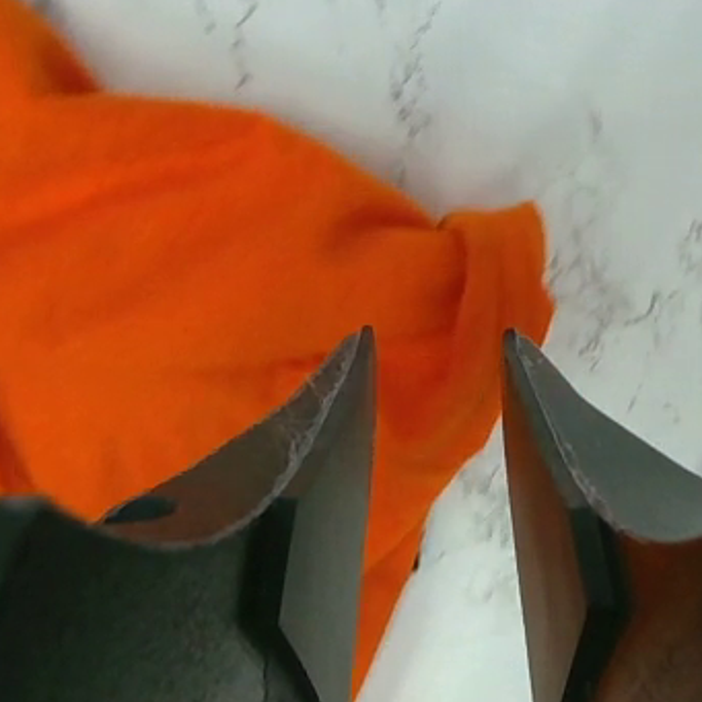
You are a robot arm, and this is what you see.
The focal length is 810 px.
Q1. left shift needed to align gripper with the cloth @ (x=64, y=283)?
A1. Yes

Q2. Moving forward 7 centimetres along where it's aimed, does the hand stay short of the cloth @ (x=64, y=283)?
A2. No

